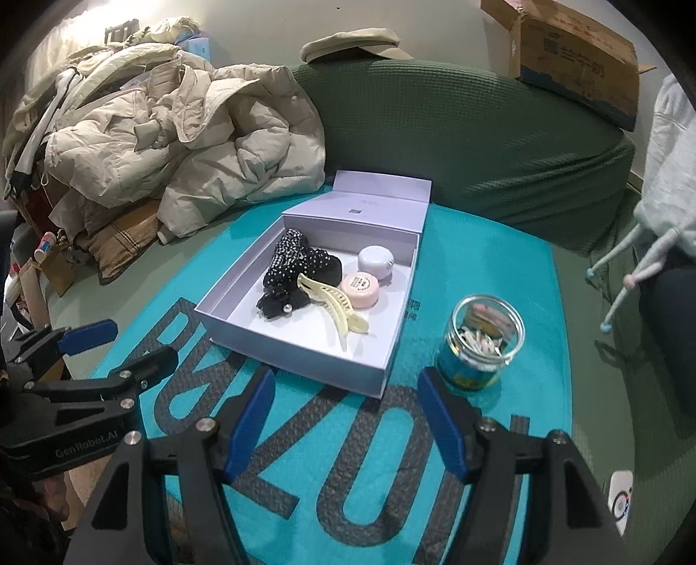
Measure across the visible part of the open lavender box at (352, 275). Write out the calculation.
Actual span: about 23.7 cm
Opposite edges: (248, 248), (410, 291)
Span in the image = sqrt((410 - 248)^2 + (291 - 248)^2) = 168 px
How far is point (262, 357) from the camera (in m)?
0.284
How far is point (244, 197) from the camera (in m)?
0.528
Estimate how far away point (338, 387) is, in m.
0.269
